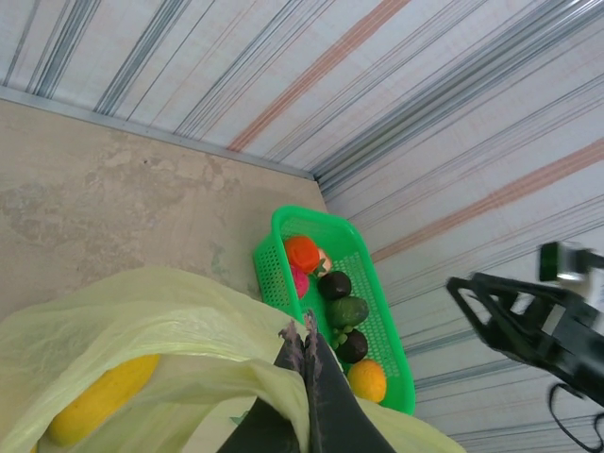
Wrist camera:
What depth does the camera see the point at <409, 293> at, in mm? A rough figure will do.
Approx. 833 millimetres
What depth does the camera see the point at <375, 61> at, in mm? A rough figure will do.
Approx. 670 millimetres
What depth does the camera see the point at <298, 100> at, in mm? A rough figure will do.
Approx. 701 millimetres
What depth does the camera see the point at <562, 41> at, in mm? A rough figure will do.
Approx. 681 millimetres
